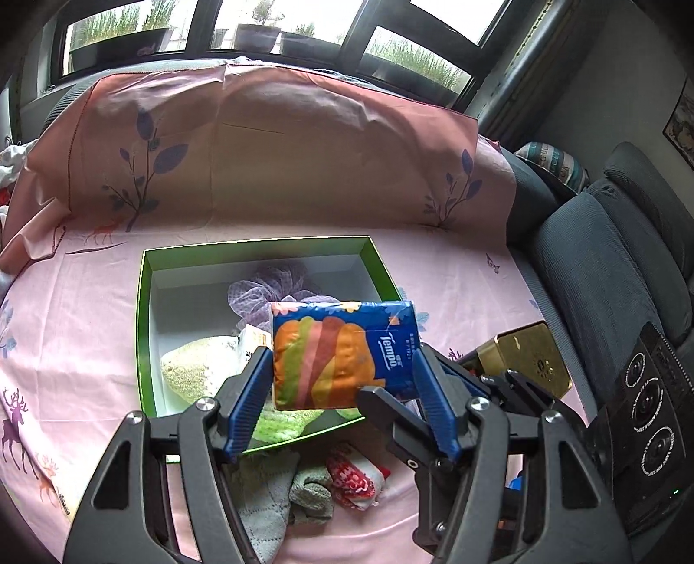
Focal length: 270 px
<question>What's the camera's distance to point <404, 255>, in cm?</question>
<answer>45.2 cm</answer>
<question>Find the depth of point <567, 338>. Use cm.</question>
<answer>57.6 cm</answer>
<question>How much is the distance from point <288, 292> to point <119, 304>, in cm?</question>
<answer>21.4 cm</answer>
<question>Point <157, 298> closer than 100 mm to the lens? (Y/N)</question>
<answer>N</answer>
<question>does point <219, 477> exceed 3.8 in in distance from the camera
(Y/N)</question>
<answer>N</answer>
